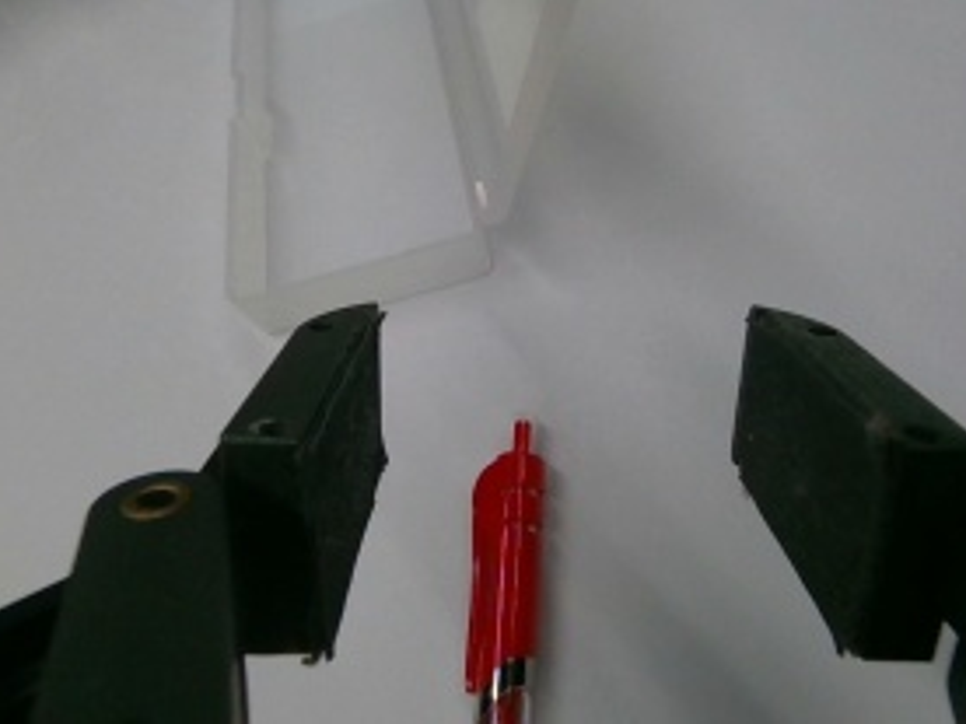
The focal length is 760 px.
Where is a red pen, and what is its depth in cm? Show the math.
Pixel: (516, 477)
Edge pixels: (474, 570), (537, 573)
Size in the image = sqrt((537 - 474)^2 + (573 - 570)^2) = 63 px
Actual size ≈ 1.4 cm
Depth = focal length * actual size / size in the image = 760 * 1.4 / 63 = 16.9 cm
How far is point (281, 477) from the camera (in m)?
0.07
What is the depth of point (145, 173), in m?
0.27
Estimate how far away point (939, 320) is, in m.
0.18
